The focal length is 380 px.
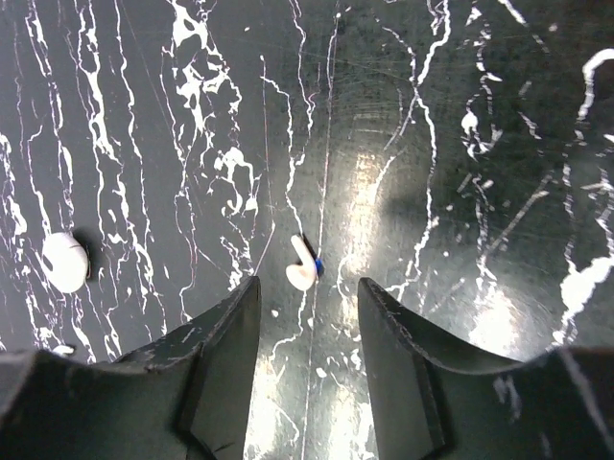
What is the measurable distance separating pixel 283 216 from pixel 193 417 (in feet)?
0.540

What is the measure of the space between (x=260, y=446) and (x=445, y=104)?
0.281 meters

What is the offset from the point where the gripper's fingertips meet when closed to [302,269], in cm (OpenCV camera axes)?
(-0.3, 0.2, 7.7)

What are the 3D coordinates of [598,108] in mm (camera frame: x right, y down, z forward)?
(109, -47, 141)

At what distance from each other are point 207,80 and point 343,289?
0.149 metres

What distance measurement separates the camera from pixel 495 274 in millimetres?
175

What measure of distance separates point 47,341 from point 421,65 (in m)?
0.496

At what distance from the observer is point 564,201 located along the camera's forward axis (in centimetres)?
15.4

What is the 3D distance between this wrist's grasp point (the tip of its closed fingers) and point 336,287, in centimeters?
7.4

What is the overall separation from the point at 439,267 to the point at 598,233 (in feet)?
0.217

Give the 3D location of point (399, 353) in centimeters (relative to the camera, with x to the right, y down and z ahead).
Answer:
(1.8, 2.4, 7.6)

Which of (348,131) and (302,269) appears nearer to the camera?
(348,131)

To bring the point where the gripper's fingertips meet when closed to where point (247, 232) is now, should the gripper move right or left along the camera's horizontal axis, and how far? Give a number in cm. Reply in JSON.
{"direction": "left", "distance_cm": 3.9}

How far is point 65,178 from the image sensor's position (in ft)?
1.074

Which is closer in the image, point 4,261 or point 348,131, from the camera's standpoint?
point 348,131

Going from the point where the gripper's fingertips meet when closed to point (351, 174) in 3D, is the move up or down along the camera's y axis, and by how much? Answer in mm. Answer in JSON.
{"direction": "up", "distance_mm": 50}

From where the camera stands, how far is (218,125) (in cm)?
23.0

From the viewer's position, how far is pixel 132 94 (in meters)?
0.258

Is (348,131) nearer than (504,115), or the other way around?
(504,115)

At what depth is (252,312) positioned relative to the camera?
129 millimetres

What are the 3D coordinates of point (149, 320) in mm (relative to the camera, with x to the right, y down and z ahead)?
(-140, 75, 324)

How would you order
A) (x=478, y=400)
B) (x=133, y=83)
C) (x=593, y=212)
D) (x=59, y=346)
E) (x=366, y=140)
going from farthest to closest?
(x=59, y=346), (x=133, y=83), (x=366, y=140), (x=593, y=212), (x=478, y=400)

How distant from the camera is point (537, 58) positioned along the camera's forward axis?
14.5 cm

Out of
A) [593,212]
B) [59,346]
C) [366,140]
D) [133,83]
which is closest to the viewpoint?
[593,212]

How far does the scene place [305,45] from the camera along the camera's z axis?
7.46 inches

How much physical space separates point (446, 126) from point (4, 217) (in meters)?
0.462

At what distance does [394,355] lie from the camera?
0.262ft
